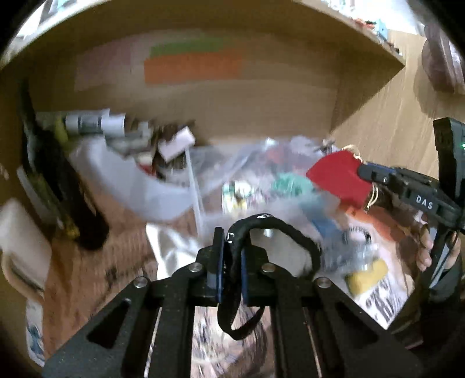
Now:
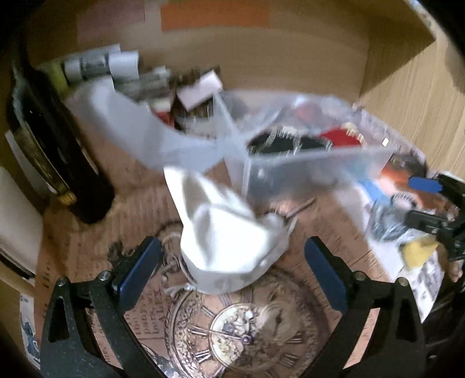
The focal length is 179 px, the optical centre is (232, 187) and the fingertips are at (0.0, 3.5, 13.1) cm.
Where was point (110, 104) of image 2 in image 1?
[103, 159]
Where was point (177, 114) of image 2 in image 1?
[159, 164]
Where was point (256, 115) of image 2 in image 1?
[226, 163]
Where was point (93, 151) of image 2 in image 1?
[91, 196]
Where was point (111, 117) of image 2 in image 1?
[104, 170]
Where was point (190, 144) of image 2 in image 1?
[168, 191]
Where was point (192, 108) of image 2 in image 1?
[170, 160]
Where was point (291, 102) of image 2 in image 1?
[260, 146]
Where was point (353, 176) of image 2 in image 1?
[306, 217]
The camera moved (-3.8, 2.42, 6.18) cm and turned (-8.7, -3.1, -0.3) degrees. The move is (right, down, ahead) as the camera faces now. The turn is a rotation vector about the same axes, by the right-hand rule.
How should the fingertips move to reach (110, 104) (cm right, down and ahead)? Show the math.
Match in image 1: (103, 159)
Lens distortion: too large to triangulate
Estimated depth ≈ 16.9 cm
Right of the camera ≈ -15.4 cm
Down from the camera ≈ -10.6 cm
Offset = (right, down, depth) − fingertips = (-15.4, -10.6, 16.9) − (0.0, 3.5, 13.1) = (-15.4, -14.1, 3.8) cm
Would closing now pinch that exact spot? no
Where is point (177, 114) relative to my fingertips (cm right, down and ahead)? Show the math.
Match in image 1: (159, 164)
Lens distortion: too large to triangulate
Estimated depth ≈ 27.1 cm
Right of the camera ≈ -9.2 cm
Down from the camera ≈ -12.3 cm
Offset = (right, down, depth) − fingertips = (-9.2, -12.3, 27.1) − (0.0, 3.5, 13.1) = (-9.2, -15.8, 14.0) cm
Would closing now pinch that exact spot? no
